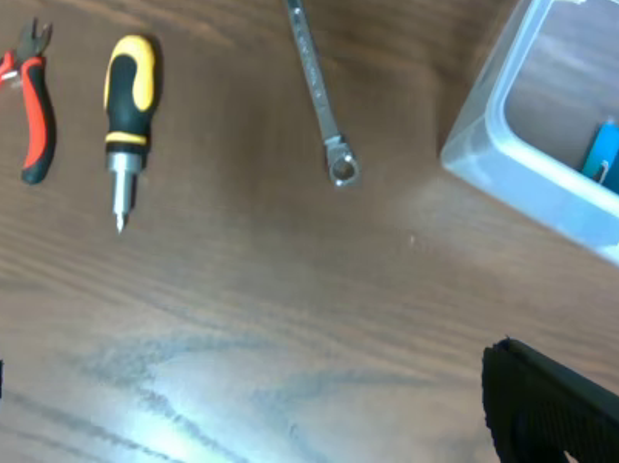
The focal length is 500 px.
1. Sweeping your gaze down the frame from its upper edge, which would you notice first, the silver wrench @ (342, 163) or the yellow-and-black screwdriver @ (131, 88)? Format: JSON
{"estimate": "the yellow-and-black screwdriver"}
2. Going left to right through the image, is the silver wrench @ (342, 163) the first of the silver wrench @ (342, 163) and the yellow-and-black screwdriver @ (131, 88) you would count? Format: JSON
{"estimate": "no"}
